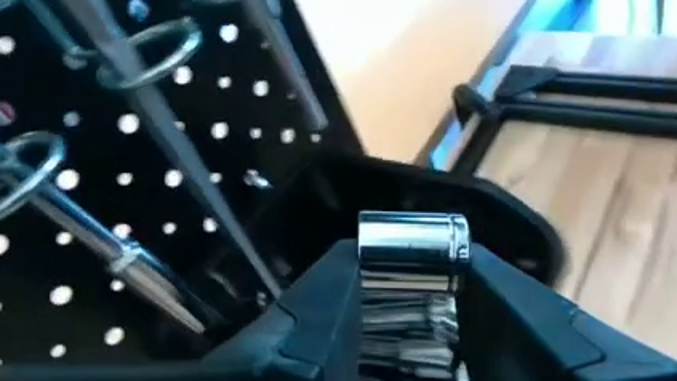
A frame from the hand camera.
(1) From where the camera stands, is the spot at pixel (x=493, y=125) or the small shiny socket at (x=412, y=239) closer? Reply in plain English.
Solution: Out of the spot at pixel (x=493, y=125) and the small shiny socket at (x=412, y=239), closest to the camera is the small shiny socket at (x=412, y=239).
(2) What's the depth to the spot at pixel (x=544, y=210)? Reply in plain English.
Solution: From where the picture was taken, the spot at pixel (x=544, y=210) is about 493 mm away.
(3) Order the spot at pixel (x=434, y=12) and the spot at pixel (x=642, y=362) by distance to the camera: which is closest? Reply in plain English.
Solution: Of the spot at pixel (x=434, y=12) and the spot at pixel (x=642, y=362), the camera is closer to the spot at pixel (x=642, y=362).
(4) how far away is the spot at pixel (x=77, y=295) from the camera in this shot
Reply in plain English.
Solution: The camera's distance to the spot at pixel (x=77, y=295) comes out to 164 mm.
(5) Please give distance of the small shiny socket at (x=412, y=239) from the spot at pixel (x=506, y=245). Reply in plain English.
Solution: The real-world distance between the small shiny socket at (x=412, y=239) and the spot at pixel (x=506, y=245) is approximately 74 mm.
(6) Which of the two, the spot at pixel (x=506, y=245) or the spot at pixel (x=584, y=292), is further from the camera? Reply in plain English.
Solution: As for the spot at pixel (x=506, y=245) and the spot at pixel (x=584, y=292), the farther away is the spot at pixel (x=584, y=292).
